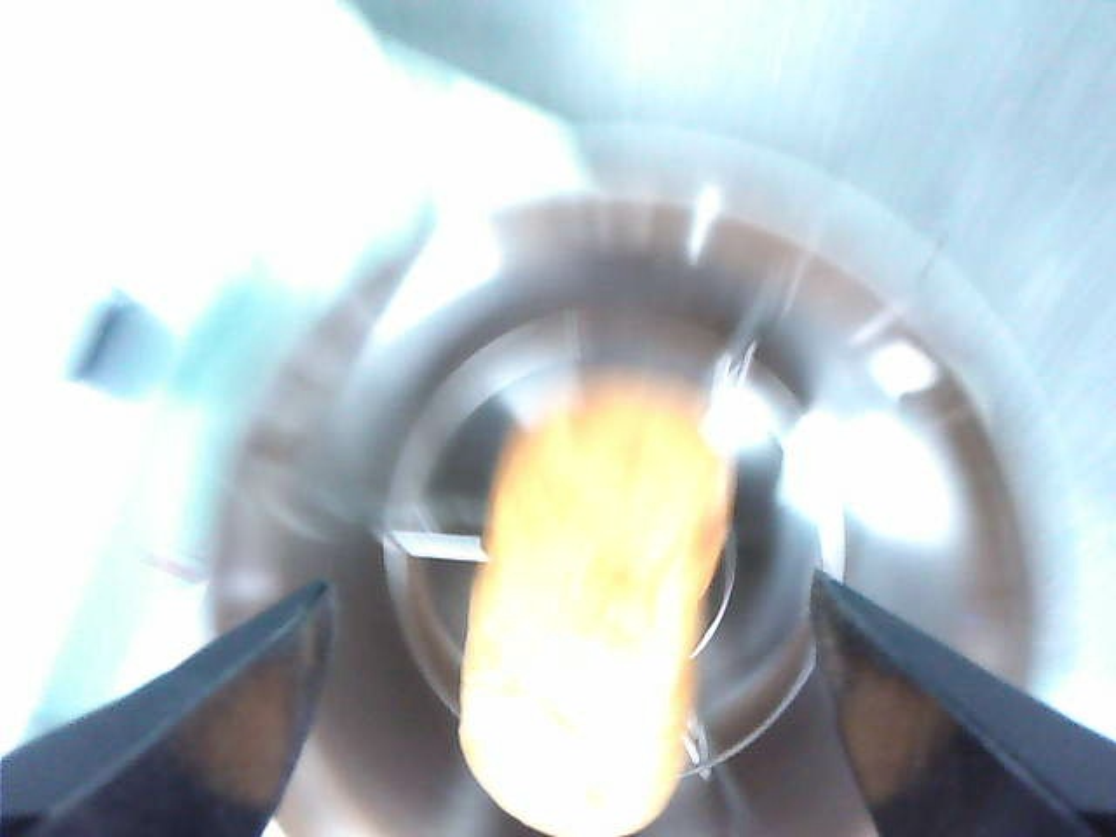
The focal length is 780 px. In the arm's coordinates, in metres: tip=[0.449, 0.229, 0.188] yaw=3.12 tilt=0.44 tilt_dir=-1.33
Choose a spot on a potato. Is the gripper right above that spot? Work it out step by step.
Potato: at (611, 504)
Where the gripper would land: (593, 579)
Error right in the picture ≈ 0.003 m
Error up in the picture ≈ 0.014 m
Picture right, in the arm's axes = (cos(yaw), sin(yaw)) = (cos(3.12), sin(3.12)) = (-1.000, 0.022)
Picture up, in the arm's axes = (-sin(yaw), cos(yaw)) = (-0.022, -1.000)
Move = error right * picture right + error up * picture up = 0.003 * (-1.000, 0.022) + 0.014 * (-0.022, -1.000) = (-0.003, -0.014) m
Goal = tip + move = (0.449, 0.229) + (-0.003, -0.014) = (0.446, 0.215) m
Length of the move = sqrt((-0.003)^2 + (-0.014)^2) = 0.014 m
Lined up (within 0.02 m)? 0.014 < 0.02, so yes
